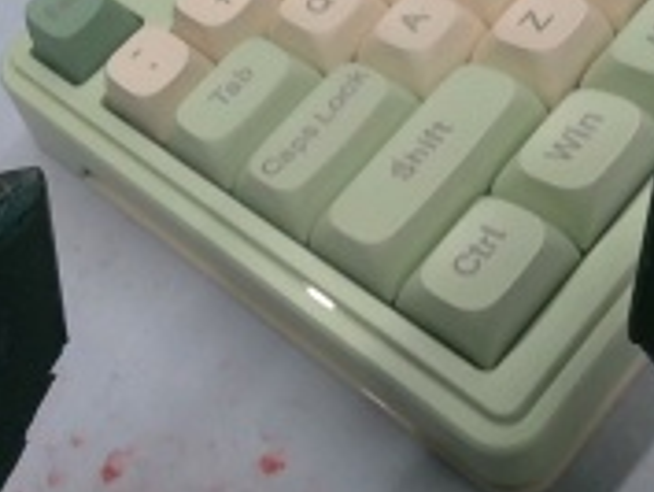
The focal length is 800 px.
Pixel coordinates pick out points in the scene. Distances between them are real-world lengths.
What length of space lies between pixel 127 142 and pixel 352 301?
5.8cm

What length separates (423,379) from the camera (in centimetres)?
11.8

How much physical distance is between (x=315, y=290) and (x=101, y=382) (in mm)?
57

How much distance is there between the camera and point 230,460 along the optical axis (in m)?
0.143

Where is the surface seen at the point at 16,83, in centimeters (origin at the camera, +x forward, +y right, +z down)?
(17.2, -6.7, -3.5)

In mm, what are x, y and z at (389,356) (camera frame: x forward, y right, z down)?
(121, 9, 17)

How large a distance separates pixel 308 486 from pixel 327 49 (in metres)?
0.077

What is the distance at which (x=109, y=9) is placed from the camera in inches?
6.41

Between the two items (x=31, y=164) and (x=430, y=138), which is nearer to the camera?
(x=430, y=138)

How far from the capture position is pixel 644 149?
0.121 metres

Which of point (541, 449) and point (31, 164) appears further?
point (31, 164)

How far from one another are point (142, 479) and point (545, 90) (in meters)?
0.098

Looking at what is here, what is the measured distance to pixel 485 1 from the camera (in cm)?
14.1

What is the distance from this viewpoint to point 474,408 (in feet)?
0.372

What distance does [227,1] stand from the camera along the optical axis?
154mm

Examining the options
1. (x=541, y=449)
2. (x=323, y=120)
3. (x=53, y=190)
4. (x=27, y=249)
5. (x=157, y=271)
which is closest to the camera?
(x=27, y=249)

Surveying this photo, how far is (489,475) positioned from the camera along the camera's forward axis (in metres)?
0.118
